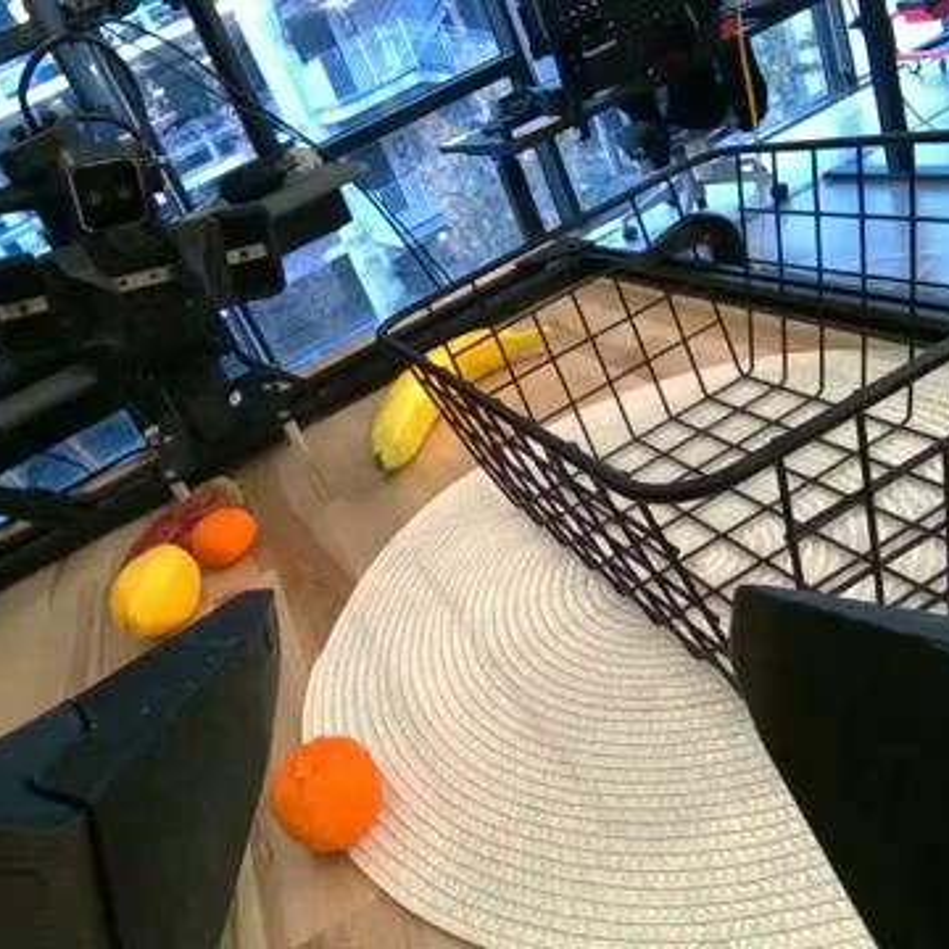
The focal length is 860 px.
Moving at the same steady speed straight from the camera, which could the gripper reach first, the orange near (328, 789) or the yellow banana?
a: the orange b: the yellow banana
a
Compared with the orange near (328, 789), does the yellow banana need the focus ring turned more toward infinity?
a: yes b: no
a
If a banner gradually covered the image from the bottom up, which of the orange near (328, 789) or the yellow banana would be hidden first?
a: the orange b: the yellow banana
a
